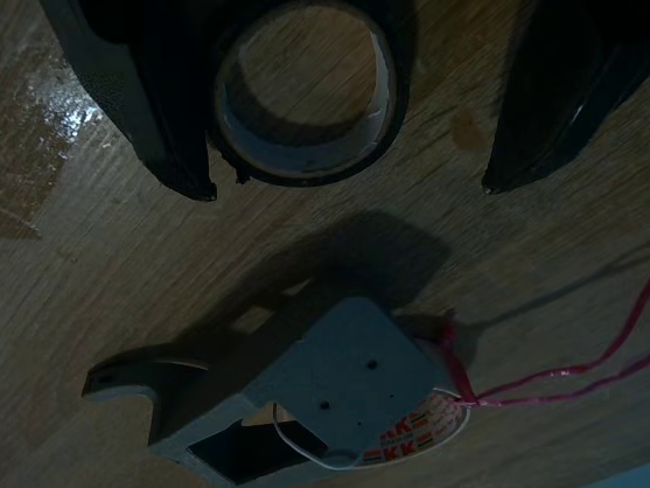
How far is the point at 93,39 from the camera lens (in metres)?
0.06

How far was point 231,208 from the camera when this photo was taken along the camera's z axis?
138 millimetres

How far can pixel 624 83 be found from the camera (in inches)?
2.87

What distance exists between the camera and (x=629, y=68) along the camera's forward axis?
0.07 metres

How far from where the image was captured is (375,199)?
144 mm

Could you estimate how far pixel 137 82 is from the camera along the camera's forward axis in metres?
0.07

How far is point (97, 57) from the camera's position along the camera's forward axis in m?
0.07

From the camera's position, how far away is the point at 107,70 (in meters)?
0.07

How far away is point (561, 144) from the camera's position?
3.31 inches
